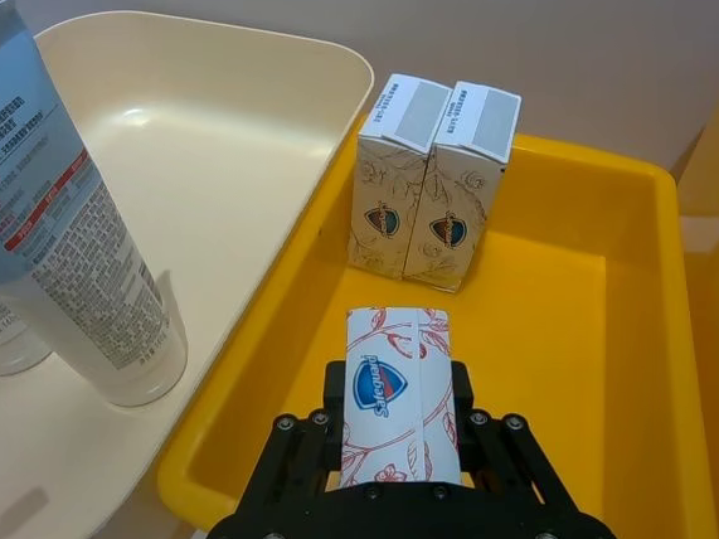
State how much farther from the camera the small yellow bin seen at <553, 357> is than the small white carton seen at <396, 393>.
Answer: About 0.126 metres.
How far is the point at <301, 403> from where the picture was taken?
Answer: About 0.250 metres.
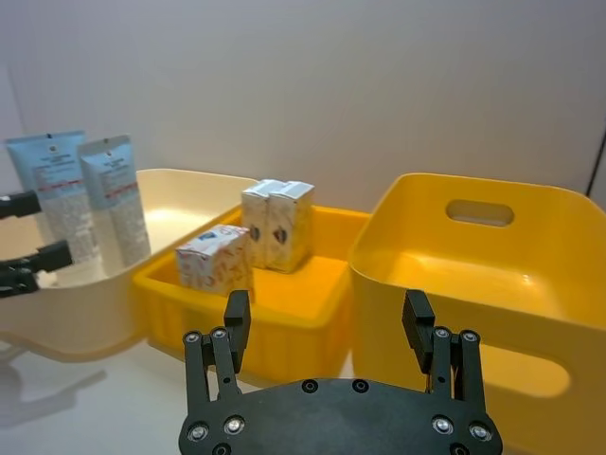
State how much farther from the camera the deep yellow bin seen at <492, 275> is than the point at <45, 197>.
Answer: About 0.091 metres.
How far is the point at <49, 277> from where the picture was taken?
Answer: About 0.452 metres.
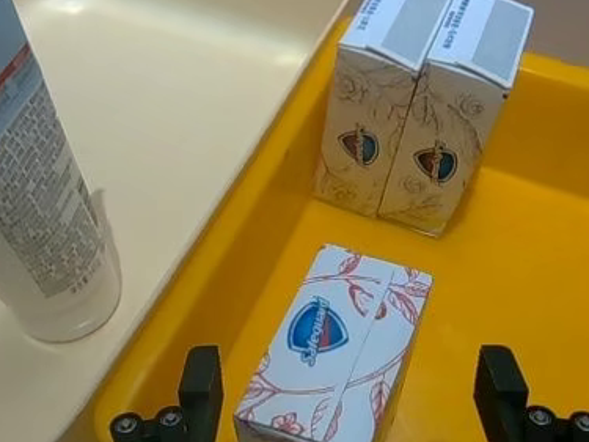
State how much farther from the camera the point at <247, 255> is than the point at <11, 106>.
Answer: About 0.045 metres.
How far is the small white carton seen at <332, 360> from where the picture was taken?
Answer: About 0.161 metres.
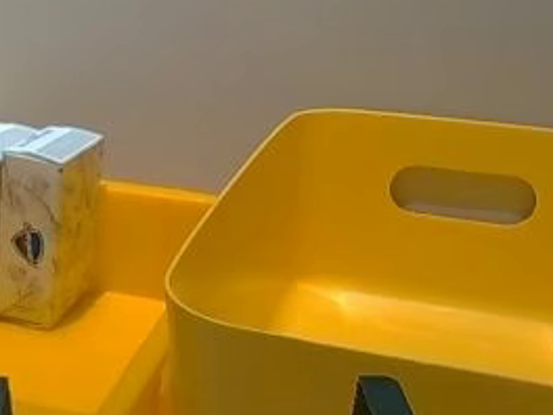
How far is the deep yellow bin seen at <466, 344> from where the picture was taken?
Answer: About 0.495 metres.
